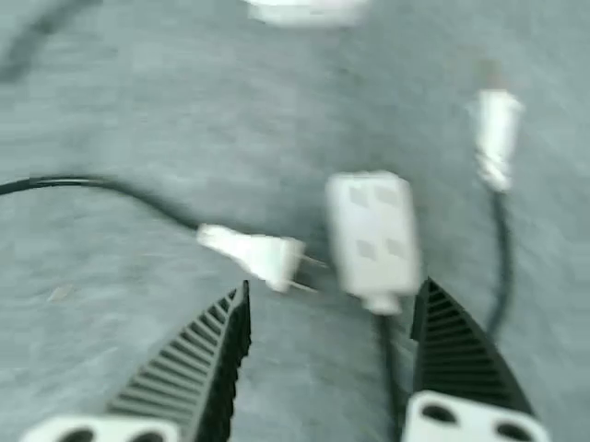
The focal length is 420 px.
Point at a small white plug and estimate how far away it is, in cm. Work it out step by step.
Position in the image: (501, 110)
Edge pixels: (496, 190), (502, 89)
Size in pixels = √((502 - 496)² + (190 - 89)²) = 101 px
Actual size ≈ 4.1 cm
Distance = focal length · actual size / size in pixels = 420 · 4.1 / 101 = 17.0 cm
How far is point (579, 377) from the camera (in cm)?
17.6
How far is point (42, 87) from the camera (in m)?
0.17
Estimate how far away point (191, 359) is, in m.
0.09
